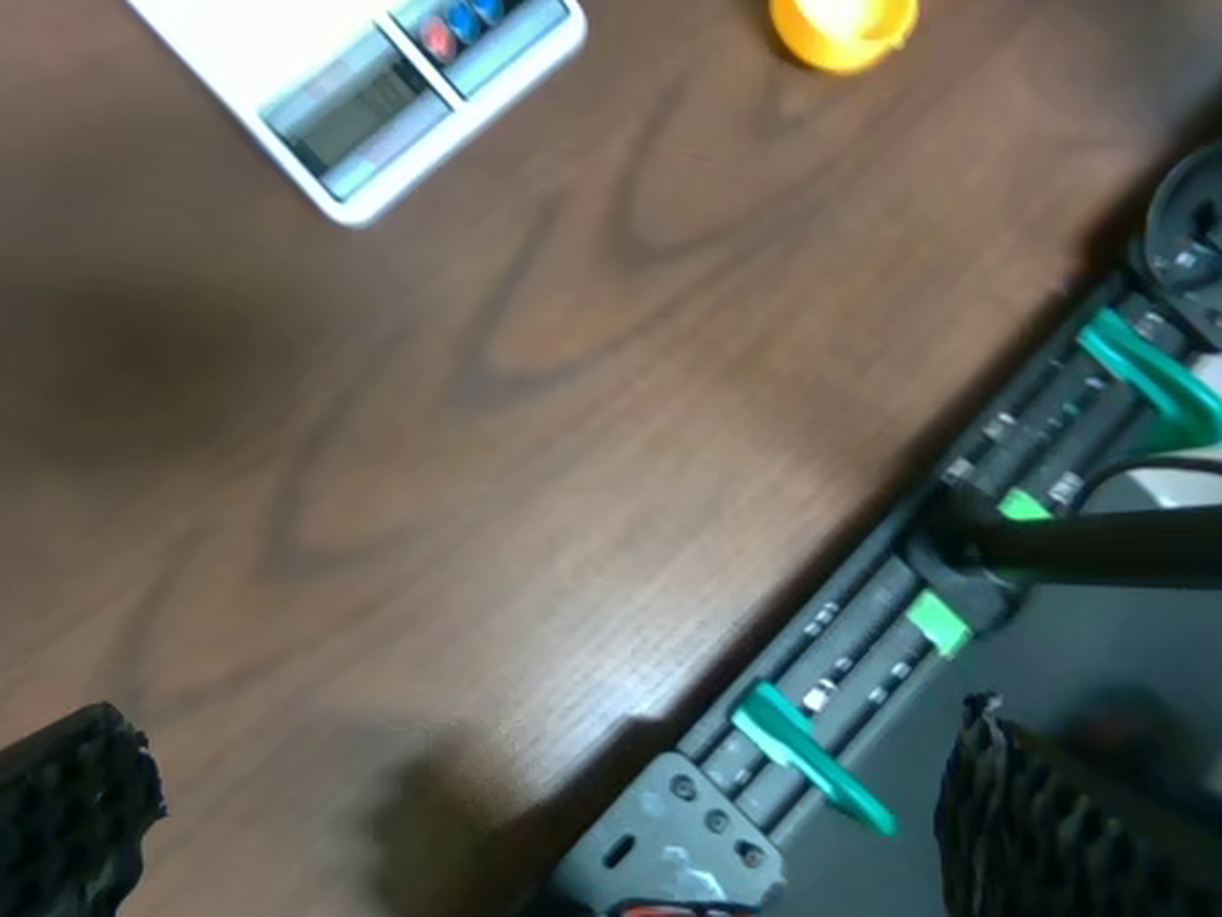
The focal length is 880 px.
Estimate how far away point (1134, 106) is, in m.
0.435
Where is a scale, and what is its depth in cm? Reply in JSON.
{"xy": [362, 66], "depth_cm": 38.1}
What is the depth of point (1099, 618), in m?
0.396
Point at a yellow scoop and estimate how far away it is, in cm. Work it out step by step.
Pixel: (848, 22)
Opposite edges: (775, 22), (915, 22)
Size in the image = 915 − 775 = 140 px
Physical size ≈ 6.3 cm
Depth = focal length × physical size ÷ size in the image = 880 × 6.3 ÷ 140 = 39.6 cm
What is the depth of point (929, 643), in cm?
37.3
